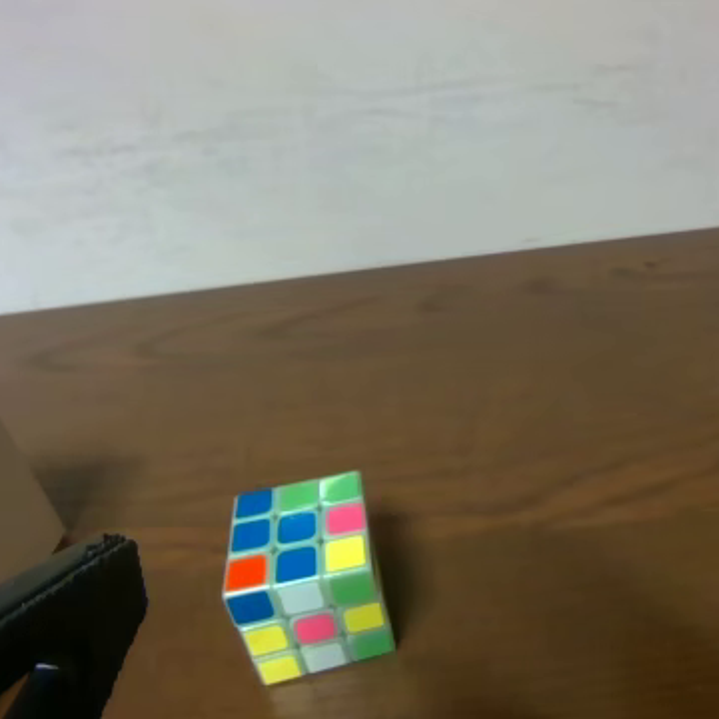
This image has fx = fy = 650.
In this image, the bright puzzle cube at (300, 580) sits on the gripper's left.
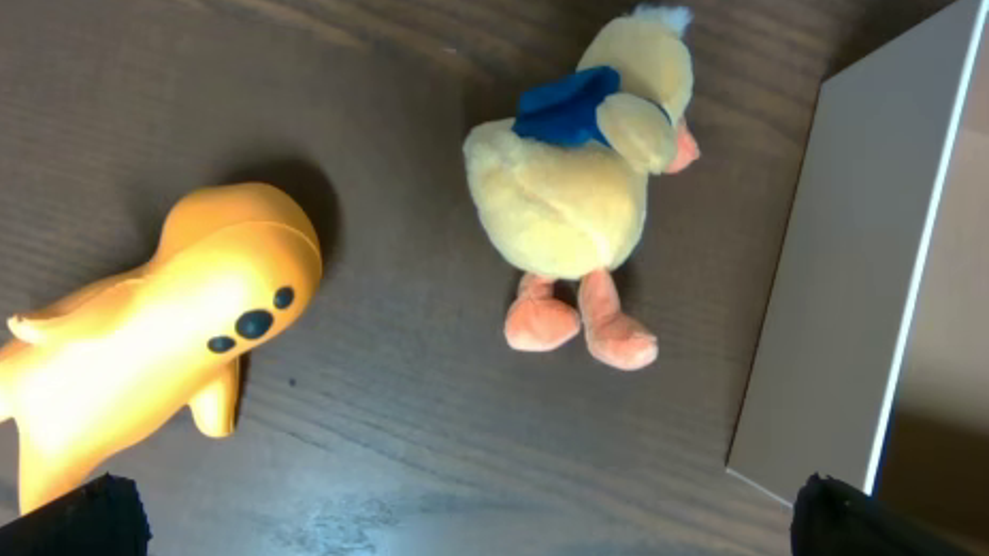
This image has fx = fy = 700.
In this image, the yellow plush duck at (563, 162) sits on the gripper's right.
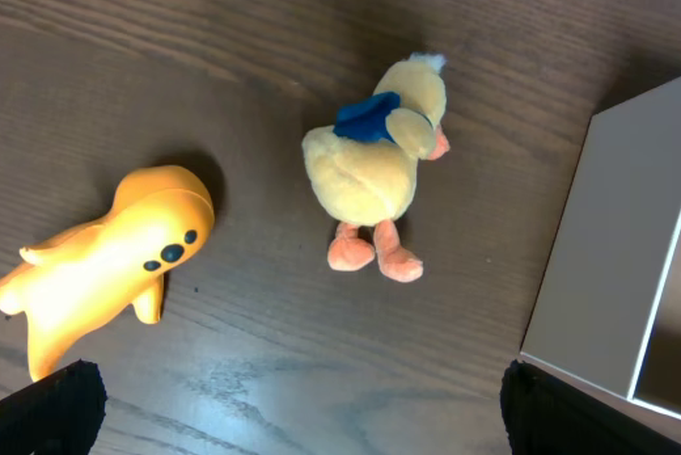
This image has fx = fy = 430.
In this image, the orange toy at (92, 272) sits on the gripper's left.
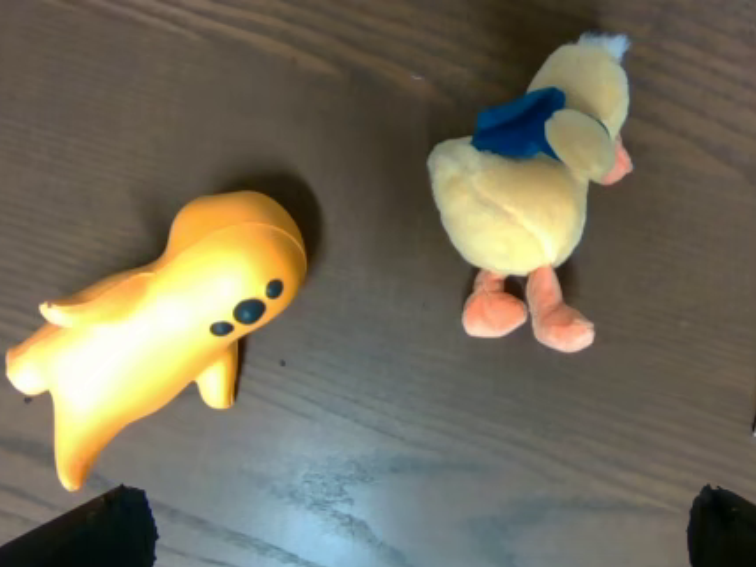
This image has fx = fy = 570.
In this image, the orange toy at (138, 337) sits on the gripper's left.
